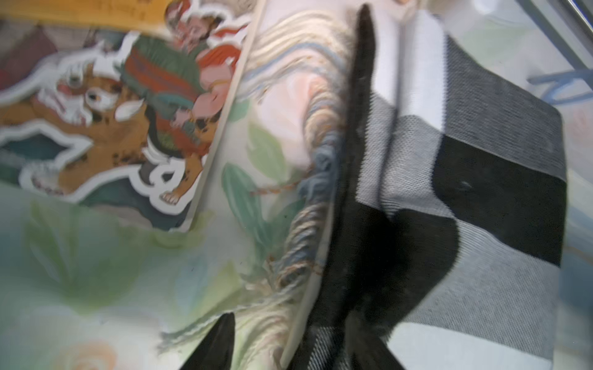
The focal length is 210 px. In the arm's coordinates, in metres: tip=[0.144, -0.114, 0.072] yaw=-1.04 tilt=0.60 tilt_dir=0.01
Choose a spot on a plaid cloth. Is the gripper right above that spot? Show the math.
Plaid cloth: at (480, 293)
Where the gripper would land: (263, 275)
Error right in the picture ≈ 0.146 m
Error up in the picture ≈ -0.012 m
Picture right, in the arm's axes = (cos(yaw), sin(yaw)) = (cos(-1.04), sin(-1.04)) = (0.506, -0.862)
Picture up, in the arm's axes = (-sin(yaw), cos(yaw)) = (0.862, 0.506)
Move = error right · picture right + error up · picture up = 0.146 · (0.506, -0.862) + (-0.012) · (0.862, 0.506) = (0.064, -0.132) m
Goal = tip + move = (0.144, -0.114) + (0.064, -0.132) = (0.208, -0.246) m
Distance to move = √(0.064² + (-0.132)²) = 0.147 m
Lined up (within 0.02 m)? 0.147 ≥ 0.02, so no
